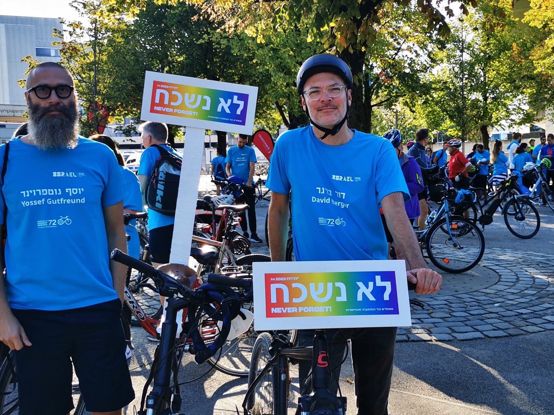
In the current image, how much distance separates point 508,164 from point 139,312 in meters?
21.5

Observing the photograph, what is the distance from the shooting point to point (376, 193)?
2342mm

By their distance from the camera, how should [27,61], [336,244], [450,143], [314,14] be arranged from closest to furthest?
[336,244], [314,14], [450,143], [27,61]

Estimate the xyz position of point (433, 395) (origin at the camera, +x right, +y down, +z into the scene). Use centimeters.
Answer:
(114, 137, 402)

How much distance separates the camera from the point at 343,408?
1.95 meters

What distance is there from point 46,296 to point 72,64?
20718mm

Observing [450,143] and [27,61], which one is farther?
[27,61]

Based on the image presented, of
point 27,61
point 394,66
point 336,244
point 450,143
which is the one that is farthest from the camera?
point 394,66

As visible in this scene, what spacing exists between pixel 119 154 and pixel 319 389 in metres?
4.25

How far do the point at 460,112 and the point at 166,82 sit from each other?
3089cm

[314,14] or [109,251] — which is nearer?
[109,251]

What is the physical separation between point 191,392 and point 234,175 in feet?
26.4

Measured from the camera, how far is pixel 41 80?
8.02 feet

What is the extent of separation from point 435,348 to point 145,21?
69.1ft

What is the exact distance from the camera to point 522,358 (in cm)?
469

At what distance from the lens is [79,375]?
2.43 m

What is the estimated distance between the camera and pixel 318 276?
77.3 inches

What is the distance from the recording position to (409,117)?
43172 mm

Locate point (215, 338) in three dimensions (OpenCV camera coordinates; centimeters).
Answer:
(-26, 55, 233)

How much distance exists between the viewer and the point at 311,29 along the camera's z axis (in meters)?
7.28

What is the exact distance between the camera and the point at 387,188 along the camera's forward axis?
2.28m

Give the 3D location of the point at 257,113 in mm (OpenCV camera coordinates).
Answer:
(-969, -4684, 27782)

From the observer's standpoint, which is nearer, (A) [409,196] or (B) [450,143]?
(A) [409,196]
